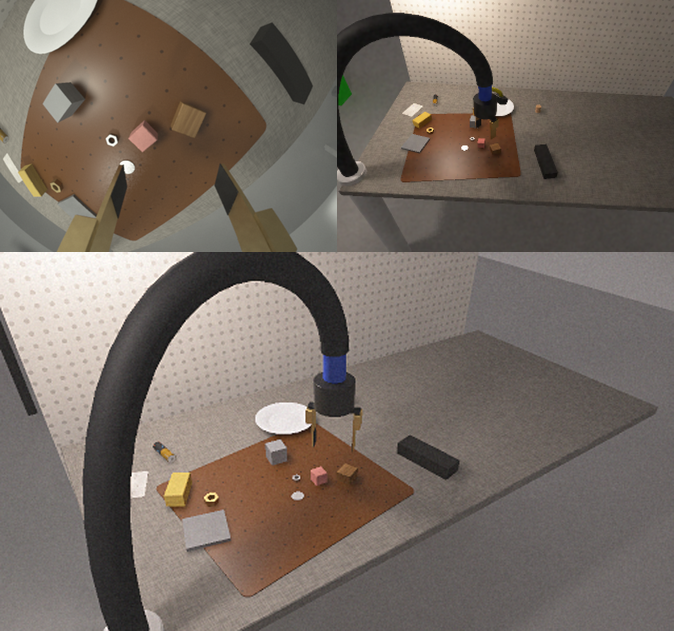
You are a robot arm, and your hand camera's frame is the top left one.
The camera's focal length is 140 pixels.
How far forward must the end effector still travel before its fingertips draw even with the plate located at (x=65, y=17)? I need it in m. 0.09 meters
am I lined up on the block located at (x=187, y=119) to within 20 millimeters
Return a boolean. false
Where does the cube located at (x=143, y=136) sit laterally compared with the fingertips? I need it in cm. 3 centimeters left
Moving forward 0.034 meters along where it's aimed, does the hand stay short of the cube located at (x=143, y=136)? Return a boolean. true
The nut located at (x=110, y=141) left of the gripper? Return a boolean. true
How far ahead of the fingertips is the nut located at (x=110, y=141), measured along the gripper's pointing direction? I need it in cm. 10 centimeters
